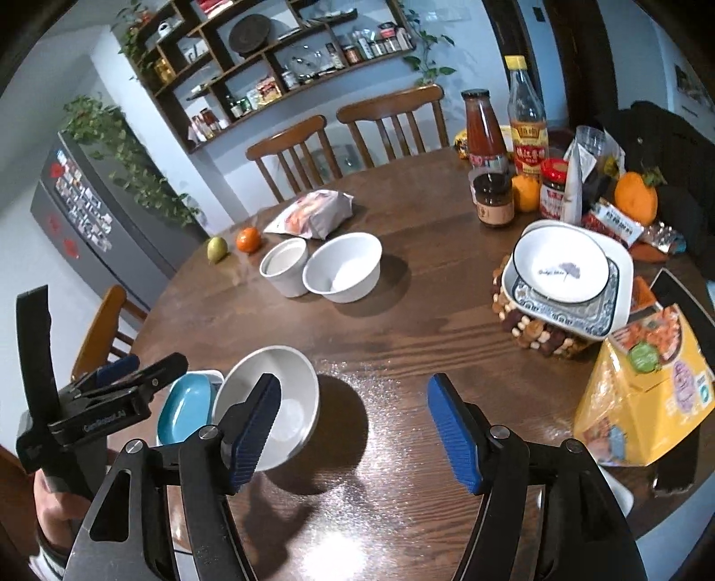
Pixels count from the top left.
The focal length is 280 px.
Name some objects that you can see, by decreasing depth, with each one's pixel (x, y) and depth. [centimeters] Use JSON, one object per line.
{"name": "wooden chair", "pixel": [298, 134], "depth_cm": 110.6}
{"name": "glass bottle", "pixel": [235, 109], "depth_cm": 103.4}
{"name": "wooden chair", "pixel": [376, 109], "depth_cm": 90.6}
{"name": "green pear", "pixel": [217, 248], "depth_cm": 64.3}
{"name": "yellow food package", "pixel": [460, 144], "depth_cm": 51.9}
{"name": "white plastic food bag", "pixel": [317, 213], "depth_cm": 48.0}
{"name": "white cup", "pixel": [283, 266], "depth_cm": 44.6}
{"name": "white bowl", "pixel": [346, 268], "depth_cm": 42.3}
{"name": "glass bottle", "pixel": [487, 149], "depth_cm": 37.4}
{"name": "brown glass jar", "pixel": [493, 193], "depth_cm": 32.2}
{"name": "white bowl", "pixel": [295, 421], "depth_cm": 29.0}
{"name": "glass bottle", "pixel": [526, 110], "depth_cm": 27.4}
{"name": "white plastic food bag", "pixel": [571, 210], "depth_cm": 24.3}
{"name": "white bowl", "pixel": [565, 265], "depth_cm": 24.3}

